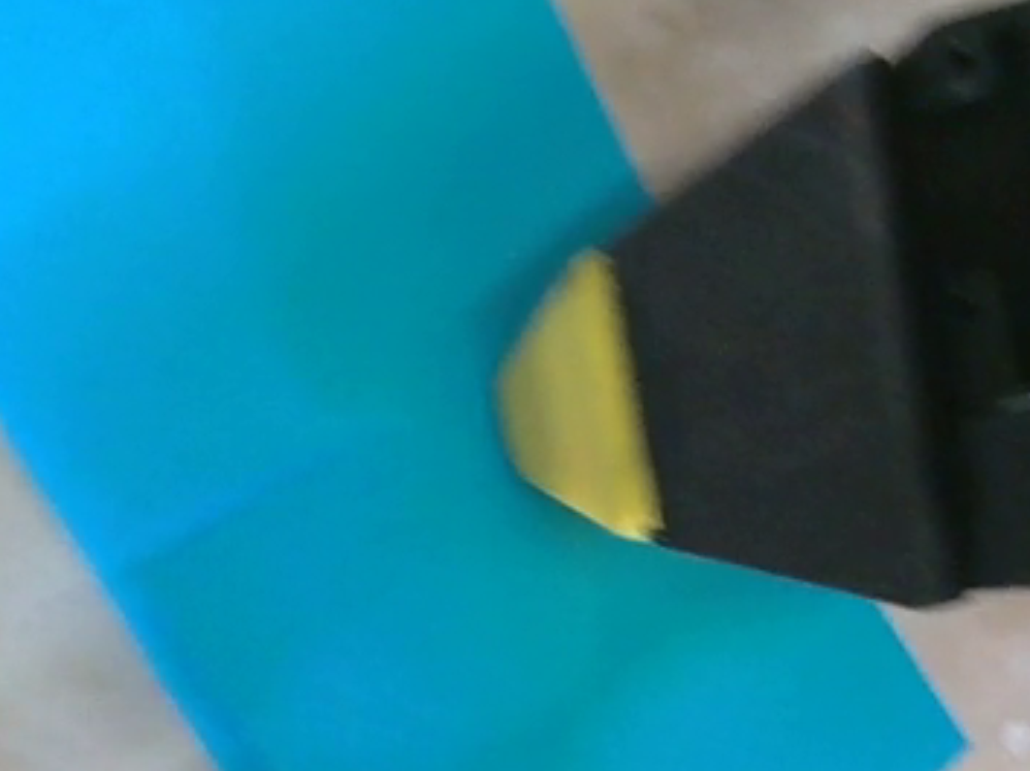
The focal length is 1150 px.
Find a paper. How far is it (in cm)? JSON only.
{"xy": [251, 315], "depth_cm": 15.1}
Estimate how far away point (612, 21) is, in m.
0.179
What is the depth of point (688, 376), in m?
0.130
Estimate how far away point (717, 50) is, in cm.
18.9
